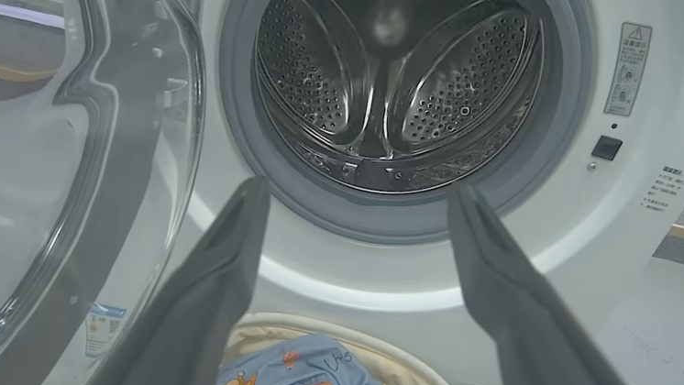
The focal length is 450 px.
Figure out the depth difference between the point at x=342, y=65 and the closer point at x=223, y=42
Give it in cm. Return JSON.
Answer: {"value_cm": 28.2}
